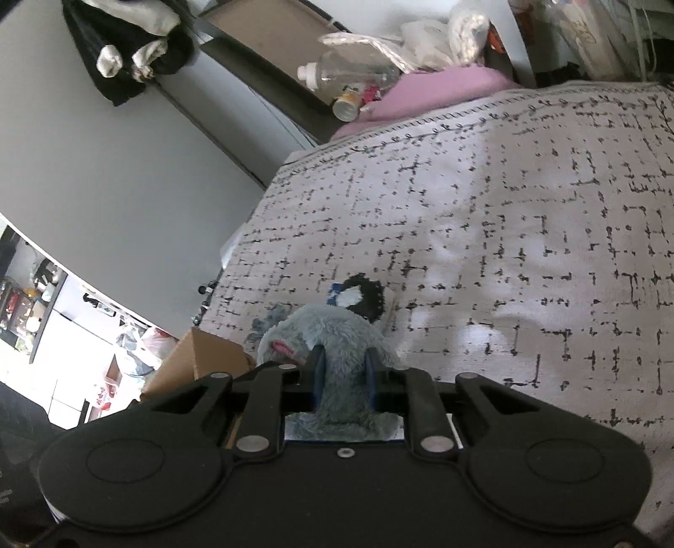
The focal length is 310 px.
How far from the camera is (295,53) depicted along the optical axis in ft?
2.09

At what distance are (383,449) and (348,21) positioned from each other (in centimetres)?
104.1

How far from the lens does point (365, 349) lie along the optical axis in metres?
0.14

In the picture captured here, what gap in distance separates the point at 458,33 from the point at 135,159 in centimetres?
134.4

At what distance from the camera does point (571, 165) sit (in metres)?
0.24

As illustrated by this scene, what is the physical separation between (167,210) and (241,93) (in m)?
0.62

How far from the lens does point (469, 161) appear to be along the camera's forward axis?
33.3 cm

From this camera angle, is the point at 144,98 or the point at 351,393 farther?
the point at 144,98

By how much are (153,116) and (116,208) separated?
1.562ft

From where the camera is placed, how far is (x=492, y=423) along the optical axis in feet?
0.20

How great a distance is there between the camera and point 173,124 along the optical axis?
123.1 cm

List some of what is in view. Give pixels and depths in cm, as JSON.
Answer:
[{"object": "grey wardrobe wall", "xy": [127, 160], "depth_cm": 107.5}]

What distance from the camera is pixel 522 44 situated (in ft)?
1.22

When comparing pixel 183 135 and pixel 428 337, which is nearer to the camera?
pixel 428 337

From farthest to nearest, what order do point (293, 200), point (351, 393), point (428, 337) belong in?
1. point (293, 200)
2. point (428, 337)
3. point (351, 393)

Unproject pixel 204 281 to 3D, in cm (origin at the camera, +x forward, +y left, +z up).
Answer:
(142.2, 69.1, -1.8)

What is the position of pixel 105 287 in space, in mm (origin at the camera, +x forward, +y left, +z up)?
(1044, 1021, -39)

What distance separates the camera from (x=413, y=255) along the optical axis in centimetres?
31.7
